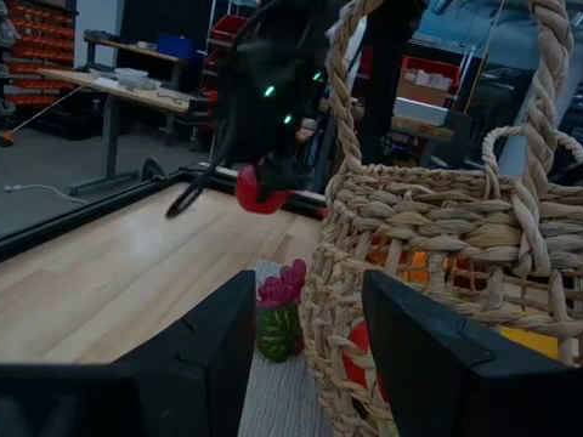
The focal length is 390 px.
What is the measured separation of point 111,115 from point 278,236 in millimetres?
2792

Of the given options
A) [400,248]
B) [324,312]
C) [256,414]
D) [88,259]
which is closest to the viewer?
[400,248]

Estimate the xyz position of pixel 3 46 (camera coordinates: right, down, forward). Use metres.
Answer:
(-2.817, -1.678, 3.721)

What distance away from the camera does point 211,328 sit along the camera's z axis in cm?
6.9

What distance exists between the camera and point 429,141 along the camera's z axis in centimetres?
243.0

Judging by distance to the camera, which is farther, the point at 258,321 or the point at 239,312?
the point at 258,321

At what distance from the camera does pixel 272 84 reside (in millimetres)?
390

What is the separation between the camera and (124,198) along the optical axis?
0.629 m

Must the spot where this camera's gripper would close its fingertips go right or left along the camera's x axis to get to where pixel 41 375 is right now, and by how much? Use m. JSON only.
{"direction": "left", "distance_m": 0.028}

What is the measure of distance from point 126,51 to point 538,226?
15.657ft

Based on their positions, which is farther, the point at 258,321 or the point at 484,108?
the point at 484,108

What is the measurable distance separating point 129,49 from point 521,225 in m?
4.599

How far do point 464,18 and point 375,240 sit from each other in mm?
4512

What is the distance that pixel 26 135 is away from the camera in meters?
3.818

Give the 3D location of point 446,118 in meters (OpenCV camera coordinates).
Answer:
(1.045, -0.678, 2.694)

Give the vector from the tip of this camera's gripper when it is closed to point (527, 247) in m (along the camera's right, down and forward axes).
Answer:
(0.093, -0.008, 0.059)

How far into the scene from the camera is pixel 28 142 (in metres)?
3.620

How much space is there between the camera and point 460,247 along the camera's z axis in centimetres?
18.2

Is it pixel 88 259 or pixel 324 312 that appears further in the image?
pixel 88 259

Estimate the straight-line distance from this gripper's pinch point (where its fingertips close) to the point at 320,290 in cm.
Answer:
12.1

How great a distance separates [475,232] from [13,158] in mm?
3805

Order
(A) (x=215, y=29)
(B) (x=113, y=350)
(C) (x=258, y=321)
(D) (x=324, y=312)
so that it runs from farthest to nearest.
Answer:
1. (A) (x=215, y=29)
2. (C) (x=258, y=321)
3. (B) (x=113, y=350)
4. (D) (x=324, y=312)

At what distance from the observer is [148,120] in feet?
14.613

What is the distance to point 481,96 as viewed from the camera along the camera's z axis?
4.265m

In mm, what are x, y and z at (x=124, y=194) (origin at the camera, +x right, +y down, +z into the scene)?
(-275, -39, 637)

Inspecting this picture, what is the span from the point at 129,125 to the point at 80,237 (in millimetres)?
4402

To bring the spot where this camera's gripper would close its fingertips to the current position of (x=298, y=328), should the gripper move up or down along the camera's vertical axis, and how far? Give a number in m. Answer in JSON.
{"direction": "down", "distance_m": 0.083}
